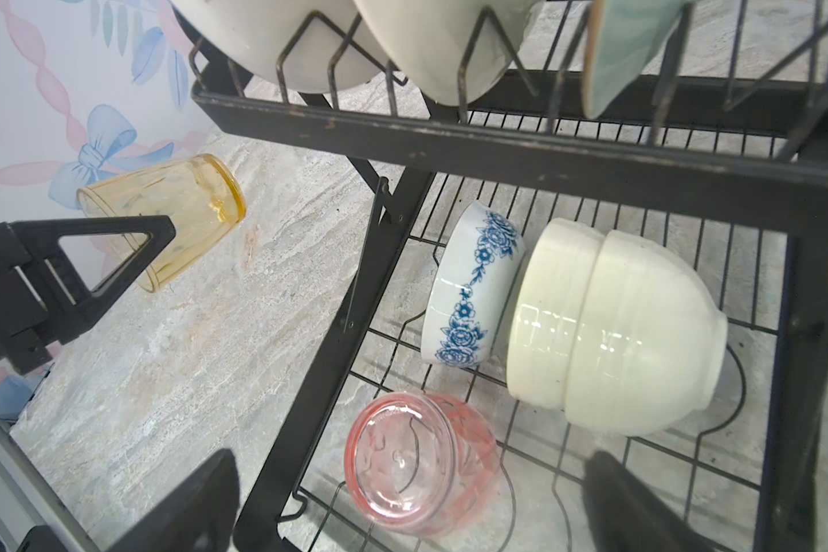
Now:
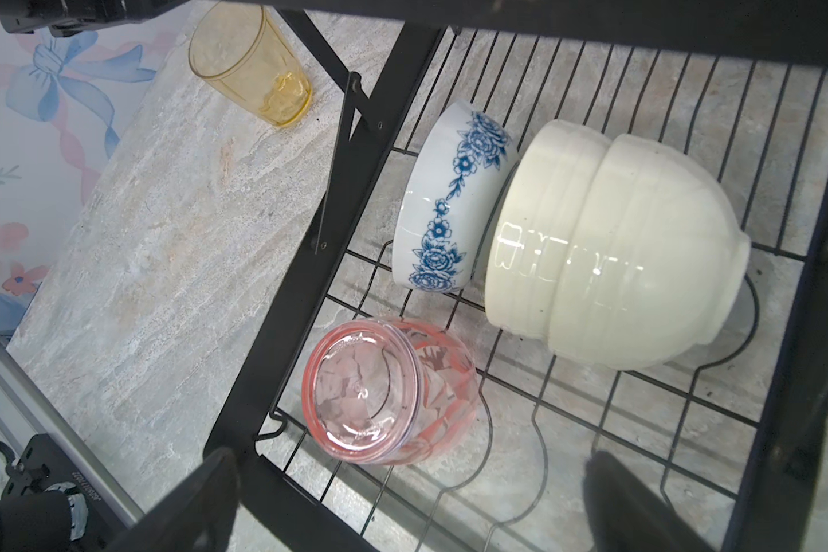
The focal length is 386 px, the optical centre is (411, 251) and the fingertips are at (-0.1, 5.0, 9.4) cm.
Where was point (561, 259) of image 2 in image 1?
[572, 336]
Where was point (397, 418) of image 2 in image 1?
[432, 487]
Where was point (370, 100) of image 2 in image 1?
[393, 197]
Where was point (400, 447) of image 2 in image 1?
[438, 514]
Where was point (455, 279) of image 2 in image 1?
[477, 354]
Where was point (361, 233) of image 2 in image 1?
[381, 312]
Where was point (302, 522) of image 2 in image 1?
out of view
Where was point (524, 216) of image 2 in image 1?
[538, 299]
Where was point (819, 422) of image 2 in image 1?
[808, 479]
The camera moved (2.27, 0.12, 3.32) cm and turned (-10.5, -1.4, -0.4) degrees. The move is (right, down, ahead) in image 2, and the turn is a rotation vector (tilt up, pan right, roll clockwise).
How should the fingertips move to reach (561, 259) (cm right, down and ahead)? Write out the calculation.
In image 1: (572, 336)
Lens distortion: small
With the camera's turn undone = (572, 336) rotated by (10.5, 1.4, 0.4) degrees = (579, 266)
Shift in x = 579 - 561 = 18 px
Pixels from centre = 579 - 411 = 168 px
Depth = (focal length · move right - pixels from centre · move ahead) / shift = (386 · 2.27 - 168 · 3.32) / 18 = (876.22 - 557.76) / 18 = 318.46 / 18 = 17.7 cm
Right of the camera = (x - centre x) · depth / focal length = (561 - 411) · 17.7 / 386 = 6.9 cm
Down from the camera = (y - centre y) · depth / focal length = (259 - 251) · 17.7 / 386 = 0.4 cm
From the fingertips = (right, down, depth) - fingertips = (6.9, 0.4, 17.7) - (-0.1, 5.0, 9.4) = (7.0, -4.6, 8.3) cm
Between the fingers? no
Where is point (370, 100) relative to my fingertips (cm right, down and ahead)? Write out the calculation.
In image 1: (393, 197)
Lens distortion: small
With the camera's turn undone = (393, 197) rotated by (10.5, 1.4, 0.4) degrees = (403, 122)
Shift in x = 403 - 370 = 33 px
Pixels from centre = 403 - 411 = -8 px
Depth = (focal length · move right - pixels from centre · move ahead) / shift = (386 · 2.27 - (-8) · 3.32) / 33 = (876.22 - (-26.56)) / 33 = 902.78 / 33 = 27.4 cm
Right of the camera ≈ -2.9 cm
Down from the camera ≈ -10.1 cm
From the fingertips = (right, down, depth) - fingertips = (-2.9, -10.1, 27.4) - (-0.1, 5.0, 9.4) = (-2.8, -15.1, 18.0) cm
Between the fingers? no
